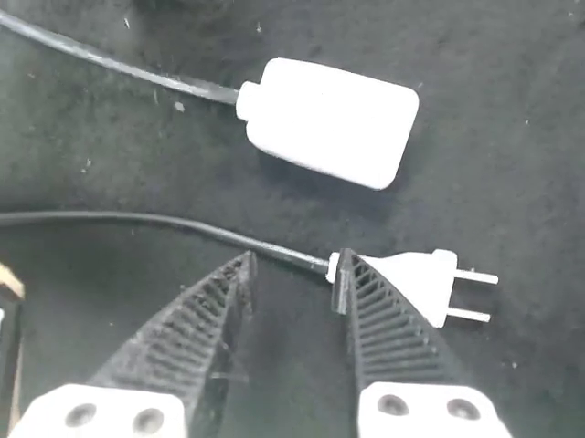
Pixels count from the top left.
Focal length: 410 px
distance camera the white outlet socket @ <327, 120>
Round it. About 13 cm.
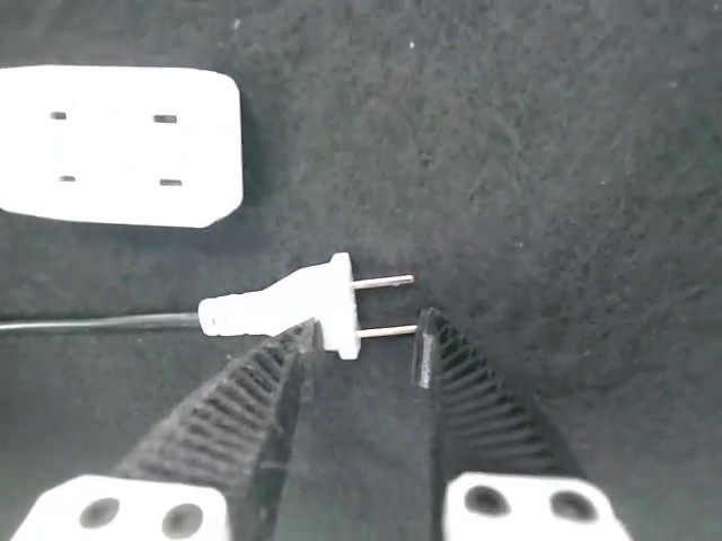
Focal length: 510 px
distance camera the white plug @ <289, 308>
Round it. About 12 cm.
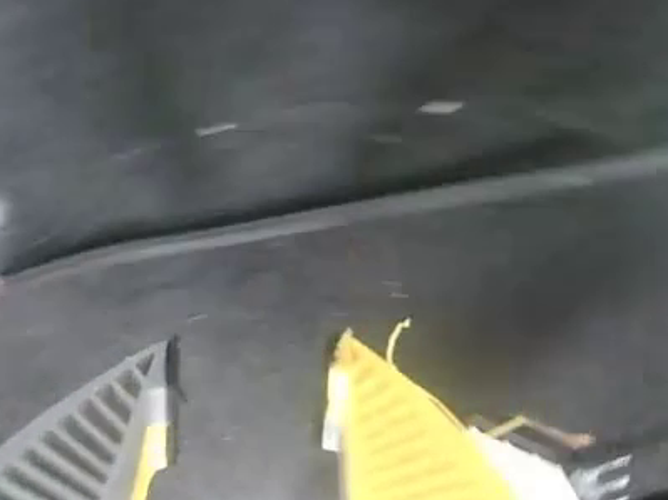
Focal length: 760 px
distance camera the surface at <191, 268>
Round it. About 15 cm.
